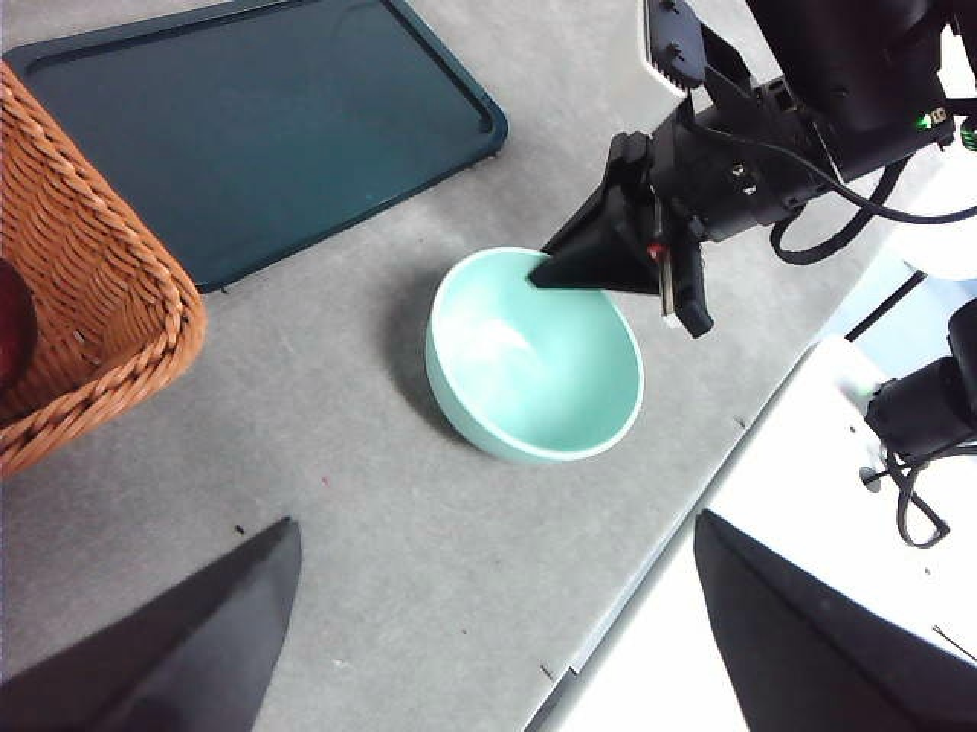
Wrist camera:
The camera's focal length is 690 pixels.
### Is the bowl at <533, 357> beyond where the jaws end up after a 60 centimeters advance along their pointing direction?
no

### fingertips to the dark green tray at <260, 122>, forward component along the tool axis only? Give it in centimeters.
Ignoring sideways offset, the dark green tray at <260, 122> is ahead of the fingertips along the gripper's pointing direction by 32.5 centimeters.

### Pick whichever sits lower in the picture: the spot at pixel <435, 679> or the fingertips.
The spot at pixel <435, 679> is lower in the picture.

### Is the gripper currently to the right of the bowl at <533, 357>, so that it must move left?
no

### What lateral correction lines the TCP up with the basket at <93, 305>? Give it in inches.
The side-to-side move that centers the gripper on the basket at <93, 305> is 6.9 inches left.

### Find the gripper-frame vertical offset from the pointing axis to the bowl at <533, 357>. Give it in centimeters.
For the arm to point straight at the bowl at <533, 357>, its up/down shift in the gripper's own frame is 7.0 centimeters down.

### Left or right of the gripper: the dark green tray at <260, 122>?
Aligning the TCP with the dark green tray at <260, 122> requires a shift to the left.

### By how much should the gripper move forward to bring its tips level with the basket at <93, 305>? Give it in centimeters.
The forward offset of the basket at <93, 305> from the gripper's fingertips along the tool axis is 18.4 centimeters.

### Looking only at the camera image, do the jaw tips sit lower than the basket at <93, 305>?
Yes.

